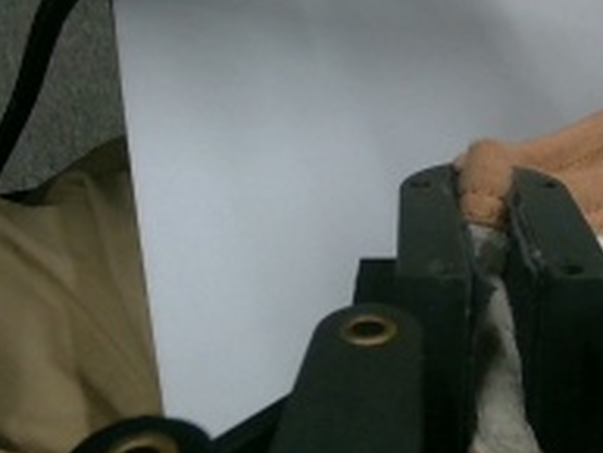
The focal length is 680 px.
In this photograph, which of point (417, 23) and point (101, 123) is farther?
point (101, 123)

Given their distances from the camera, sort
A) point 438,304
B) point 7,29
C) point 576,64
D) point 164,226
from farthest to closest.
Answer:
point 7,29, point 576,64, point 164,226, point 438,304

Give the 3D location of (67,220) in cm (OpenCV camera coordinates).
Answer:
(-8.9, -0.3, 28.2)

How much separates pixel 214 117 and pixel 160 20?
4.4cm

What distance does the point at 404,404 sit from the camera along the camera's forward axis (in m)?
0.061

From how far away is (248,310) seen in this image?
0.179m

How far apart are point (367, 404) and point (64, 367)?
201mm

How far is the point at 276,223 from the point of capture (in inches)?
7.50

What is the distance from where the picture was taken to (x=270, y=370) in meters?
0.171

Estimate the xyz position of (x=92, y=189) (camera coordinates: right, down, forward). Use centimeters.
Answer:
(-8.3, -1.6, 29.3)

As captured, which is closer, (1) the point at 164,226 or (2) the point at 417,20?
(1) the point at 164,226

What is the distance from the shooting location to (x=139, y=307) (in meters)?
0.245

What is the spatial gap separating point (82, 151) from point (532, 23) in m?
0.865

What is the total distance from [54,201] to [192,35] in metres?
0.112

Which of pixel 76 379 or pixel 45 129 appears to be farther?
pixel 45 129

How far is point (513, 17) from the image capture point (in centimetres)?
22.7

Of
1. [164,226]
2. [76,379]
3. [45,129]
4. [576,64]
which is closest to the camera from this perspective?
[164,226]

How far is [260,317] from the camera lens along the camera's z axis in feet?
0.582

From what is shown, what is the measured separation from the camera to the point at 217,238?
189 millimetres

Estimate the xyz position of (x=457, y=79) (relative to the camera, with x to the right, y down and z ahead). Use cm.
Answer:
(5.1, -4.8, 21.4)

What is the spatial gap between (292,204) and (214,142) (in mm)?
31

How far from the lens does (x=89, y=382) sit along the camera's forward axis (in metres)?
0.241

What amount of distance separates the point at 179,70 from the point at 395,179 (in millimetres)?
76
